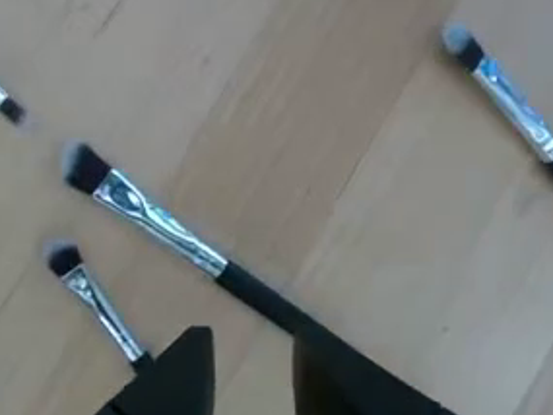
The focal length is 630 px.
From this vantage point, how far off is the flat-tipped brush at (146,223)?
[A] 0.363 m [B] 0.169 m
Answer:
[B]
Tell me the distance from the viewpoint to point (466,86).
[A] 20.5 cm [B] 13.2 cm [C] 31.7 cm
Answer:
[A]
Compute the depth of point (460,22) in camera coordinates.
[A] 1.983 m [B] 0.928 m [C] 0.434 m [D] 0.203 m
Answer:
[D]
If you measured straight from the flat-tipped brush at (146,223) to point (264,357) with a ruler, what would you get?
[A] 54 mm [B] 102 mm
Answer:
[A]
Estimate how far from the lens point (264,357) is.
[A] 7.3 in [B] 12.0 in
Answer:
[A]
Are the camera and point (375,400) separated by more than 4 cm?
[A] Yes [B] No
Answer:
[A]
